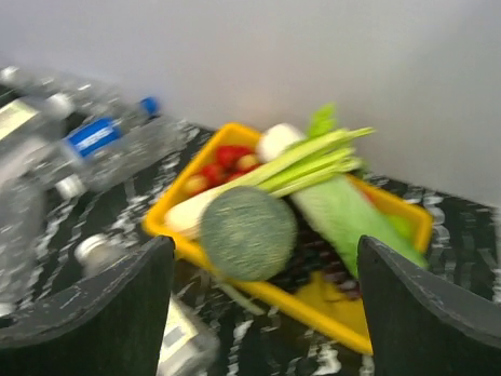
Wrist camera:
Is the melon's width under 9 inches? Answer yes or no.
Yes
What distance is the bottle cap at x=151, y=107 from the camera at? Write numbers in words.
Thirty inches
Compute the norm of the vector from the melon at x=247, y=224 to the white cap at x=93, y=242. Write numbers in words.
Nine inches
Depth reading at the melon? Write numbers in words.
Nineteen inches
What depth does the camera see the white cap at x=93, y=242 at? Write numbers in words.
Twenty-two inches
